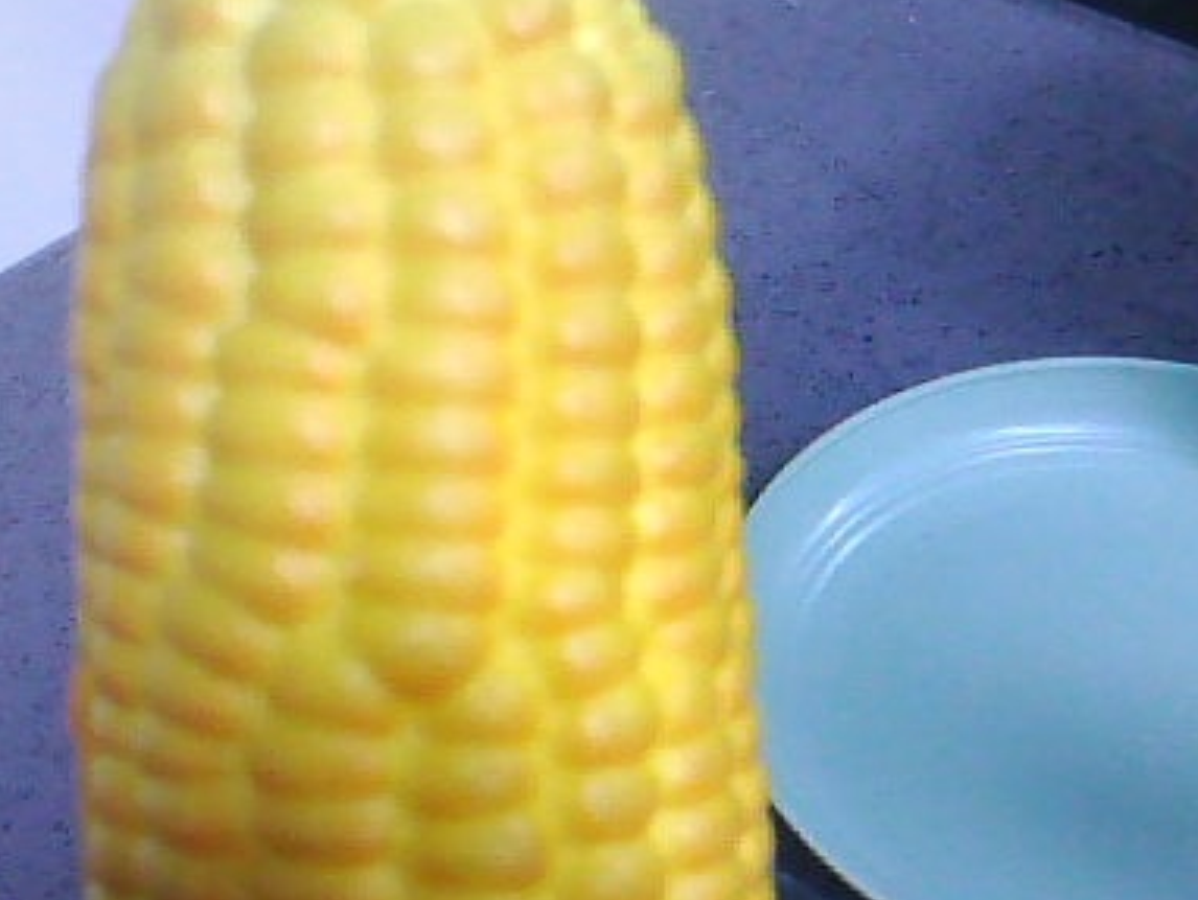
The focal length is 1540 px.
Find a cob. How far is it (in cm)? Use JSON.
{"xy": [424, 823], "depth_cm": 8.7}
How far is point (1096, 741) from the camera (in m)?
0.385
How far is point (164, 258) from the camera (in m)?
0.089
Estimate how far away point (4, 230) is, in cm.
59.5
